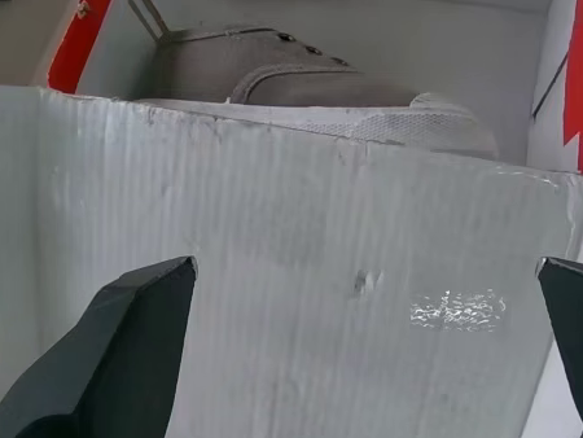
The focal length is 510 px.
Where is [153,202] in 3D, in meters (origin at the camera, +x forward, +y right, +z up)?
(0.182, -0.048, 0.005)

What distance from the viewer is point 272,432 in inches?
7.68

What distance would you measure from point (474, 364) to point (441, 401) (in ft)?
0.060

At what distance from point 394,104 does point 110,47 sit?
121 millimetres

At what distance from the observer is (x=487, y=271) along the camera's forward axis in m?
0.159

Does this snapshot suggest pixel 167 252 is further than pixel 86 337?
Yes

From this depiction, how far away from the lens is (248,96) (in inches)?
8.21

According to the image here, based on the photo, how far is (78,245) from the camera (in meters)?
0.194

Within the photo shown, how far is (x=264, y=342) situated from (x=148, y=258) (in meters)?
0.052

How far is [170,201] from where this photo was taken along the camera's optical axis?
0.593 ft

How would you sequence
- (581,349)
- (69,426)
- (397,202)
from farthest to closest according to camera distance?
(397,202) > (581,349) > (69,426)

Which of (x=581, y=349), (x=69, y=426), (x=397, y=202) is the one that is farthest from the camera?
(x=397, y=202)

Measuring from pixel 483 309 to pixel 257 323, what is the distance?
7.8cm

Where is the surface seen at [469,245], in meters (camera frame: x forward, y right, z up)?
(0.159, 0.056, -0.008)

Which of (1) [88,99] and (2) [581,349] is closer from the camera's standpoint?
(2) [581,349]

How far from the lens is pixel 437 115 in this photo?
18.3 cm

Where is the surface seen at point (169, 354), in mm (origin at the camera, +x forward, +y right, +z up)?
(89, -21, -23)

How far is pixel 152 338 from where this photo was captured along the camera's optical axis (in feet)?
0.264

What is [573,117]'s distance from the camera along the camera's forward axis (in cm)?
17.3

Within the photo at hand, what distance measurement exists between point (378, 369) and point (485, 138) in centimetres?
9.2

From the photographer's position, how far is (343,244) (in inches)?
6.64

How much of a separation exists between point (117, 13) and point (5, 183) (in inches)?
3.43

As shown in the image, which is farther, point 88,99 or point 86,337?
point 88,99
